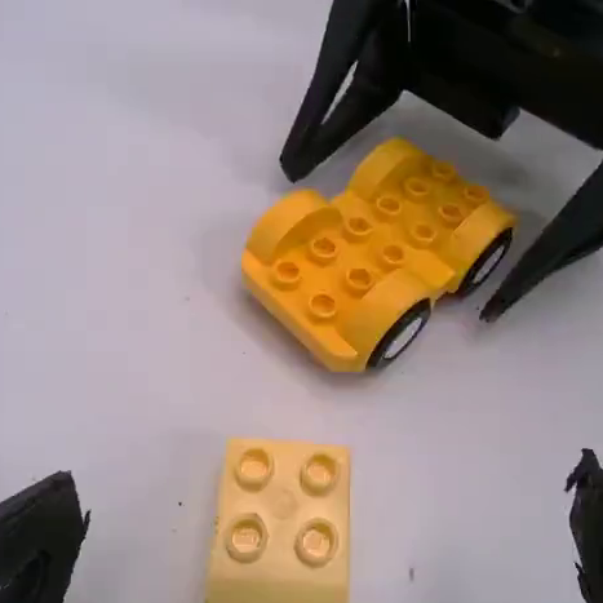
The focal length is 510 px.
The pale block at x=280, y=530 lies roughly 2.9cm from the fingertips.
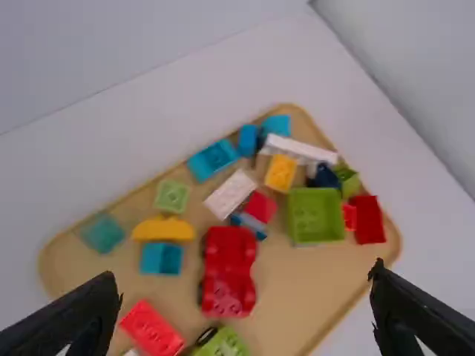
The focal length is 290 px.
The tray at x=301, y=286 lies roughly 28.4cm from the fingertips.
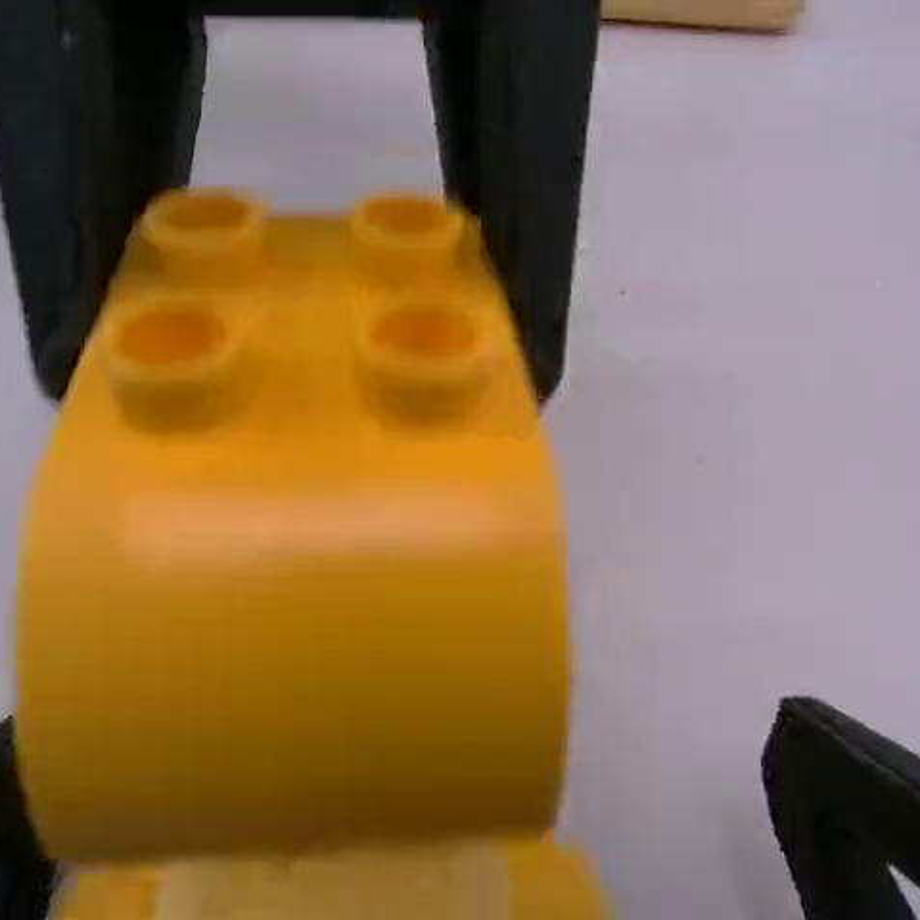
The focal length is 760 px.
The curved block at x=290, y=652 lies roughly 5.8cm from the fingertips.
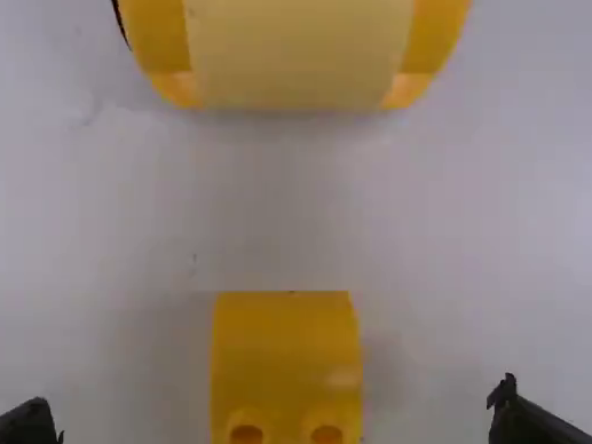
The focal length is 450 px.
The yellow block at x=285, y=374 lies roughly 1.8cm from the fingertips.
